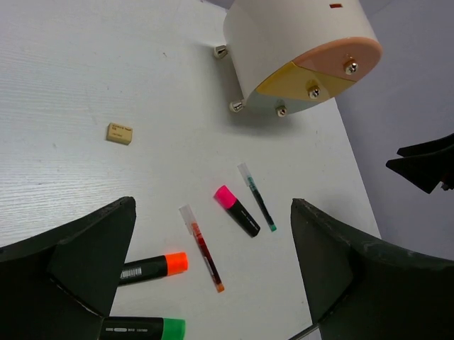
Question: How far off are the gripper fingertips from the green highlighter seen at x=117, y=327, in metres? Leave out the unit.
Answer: 0.258

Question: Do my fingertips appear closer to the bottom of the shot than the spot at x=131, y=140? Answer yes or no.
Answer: Yes

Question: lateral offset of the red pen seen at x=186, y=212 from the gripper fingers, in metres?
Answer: left by 0.049

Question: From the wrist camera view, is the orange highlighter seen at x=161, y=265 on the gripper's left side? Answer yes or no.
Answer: Yes

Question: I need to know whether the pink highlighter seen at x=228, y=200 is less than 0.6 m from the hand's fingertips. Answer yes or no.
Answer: Yes

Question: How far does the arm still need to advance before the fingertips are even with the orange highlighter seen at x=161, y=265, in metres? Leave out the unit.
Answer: 0.054

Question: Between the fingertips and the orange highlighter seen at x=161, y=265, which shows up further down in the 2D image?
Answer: The orange highlighter seen at x=161, y=265

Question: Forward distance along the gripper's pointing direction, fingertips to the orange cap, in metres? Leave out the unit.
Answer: 0.064

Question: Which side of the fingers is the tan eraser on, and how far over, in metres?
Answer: left by 0.141

